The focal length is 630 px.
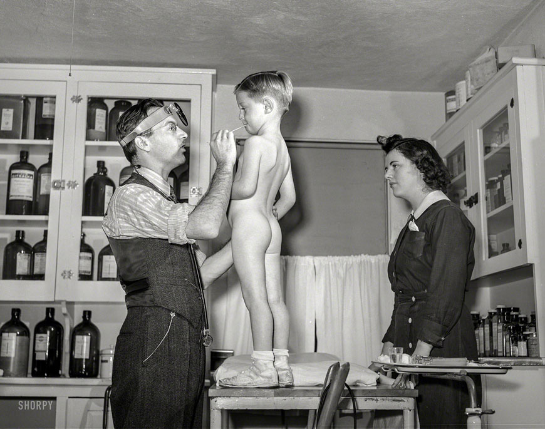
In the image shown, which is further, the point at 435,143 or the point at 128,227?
the point at 435,143

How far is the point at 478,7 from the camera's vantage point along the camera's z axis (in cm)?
245

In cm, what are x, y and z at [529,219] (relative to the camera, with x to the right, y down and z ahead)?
(90, 2, 221)

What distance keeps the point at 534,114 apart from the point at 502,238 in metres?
0.49

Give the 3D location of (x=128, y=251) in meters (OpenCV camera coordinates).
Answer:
(-0.36, 0.09, 1.58)

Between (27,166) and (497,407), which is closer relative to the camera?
(497,407)

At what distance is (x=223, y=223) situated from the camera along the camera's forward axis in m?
2.92

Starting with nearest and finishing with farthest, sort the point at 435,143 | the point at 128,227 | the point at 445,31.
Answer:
the point at 128,227 < the point at 445,31 < the point at 435,143

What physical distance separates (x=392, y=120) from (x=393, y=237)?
2.02 ft

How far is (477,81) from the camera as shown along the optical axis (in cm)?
274

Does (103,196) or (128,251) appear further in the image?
(103,196)

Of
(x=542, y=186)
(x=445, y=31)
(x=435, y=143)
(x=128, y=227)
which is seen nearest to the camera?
(x=128, y=227)

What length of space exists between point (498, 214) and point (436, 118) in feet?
3.19

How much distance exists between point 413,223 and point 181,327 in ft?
3.06

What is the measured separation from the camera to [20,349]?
2764 millimetres

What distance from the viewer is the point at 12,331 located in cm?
279

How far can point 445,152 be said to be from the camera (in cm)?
306

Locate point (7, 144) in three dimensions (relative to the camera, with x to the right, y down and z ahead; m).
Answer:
(-1.19, -0.32, 2.84)

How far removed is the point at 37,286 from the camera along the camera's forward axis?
2721 mm

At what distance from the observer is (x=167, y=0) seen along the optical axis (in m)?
2.44

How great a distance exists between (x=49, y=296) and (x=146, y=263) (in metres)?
1.35

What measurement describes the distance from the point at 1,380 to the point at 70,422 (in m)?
0.34

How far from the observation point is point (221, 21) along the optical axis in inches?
102
